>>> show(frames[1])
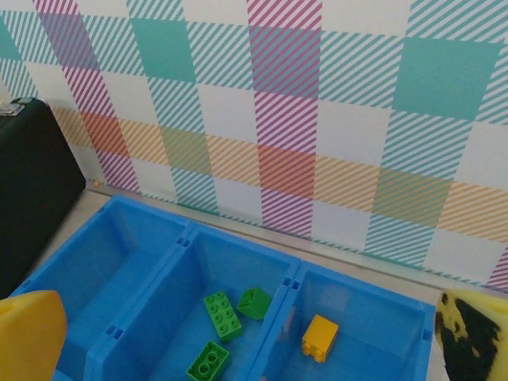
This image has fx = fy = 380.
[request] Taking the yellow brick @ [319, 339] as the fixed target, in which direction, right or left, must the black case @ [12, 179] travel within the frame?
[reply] Right.
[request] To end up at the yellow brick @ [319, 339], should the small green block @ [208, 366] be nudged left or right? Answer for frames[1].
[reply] Right.
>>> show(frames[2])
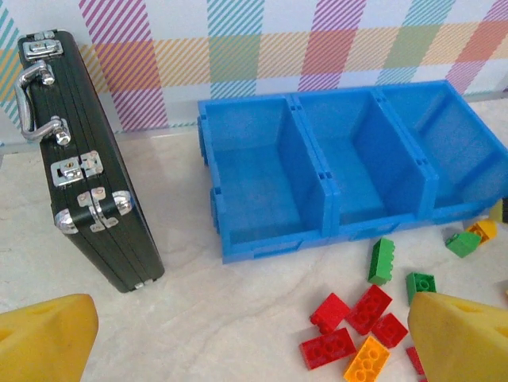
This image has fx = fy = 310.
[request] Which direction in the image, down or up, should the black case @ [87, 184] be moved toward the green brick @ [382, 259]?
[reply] Down.
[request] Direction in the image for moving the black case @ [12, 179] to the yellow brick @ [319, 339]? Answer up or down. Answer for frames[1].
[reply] Down.
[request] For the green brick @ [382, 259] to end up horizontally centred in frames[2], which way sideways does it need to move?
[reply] Left.
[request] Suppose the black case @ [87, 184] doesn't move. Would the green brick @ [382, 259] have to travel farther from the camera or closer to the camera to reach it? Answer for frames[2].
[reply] Closer.
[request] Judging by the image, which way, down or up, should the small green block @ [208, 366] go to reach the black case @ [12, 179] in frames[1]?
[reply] Up.
